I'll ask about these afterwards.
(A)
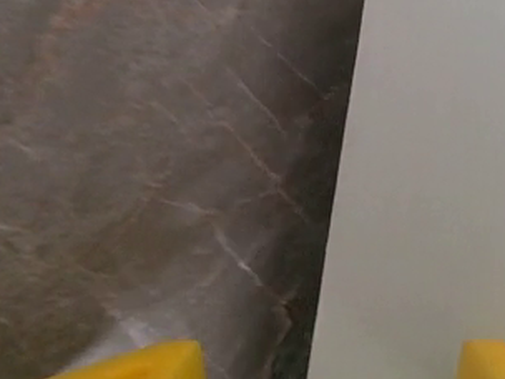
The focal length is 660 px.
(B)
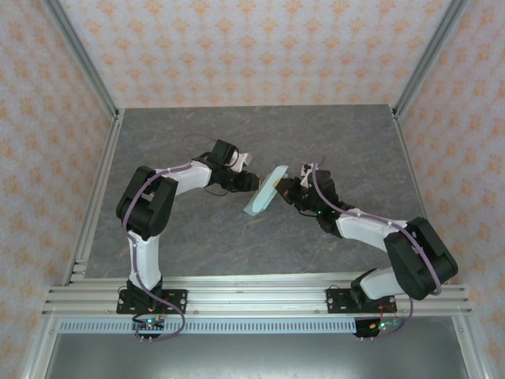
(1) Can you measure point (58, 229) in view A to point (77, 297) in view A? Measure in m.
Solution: 0.011
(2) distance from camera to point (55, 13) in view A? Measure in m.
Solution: 0.097
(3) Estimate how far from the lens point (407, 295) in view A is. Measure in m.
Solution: 0.102
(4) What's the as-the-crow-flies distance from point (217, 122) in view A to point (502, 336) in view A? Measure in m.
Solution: 0.057
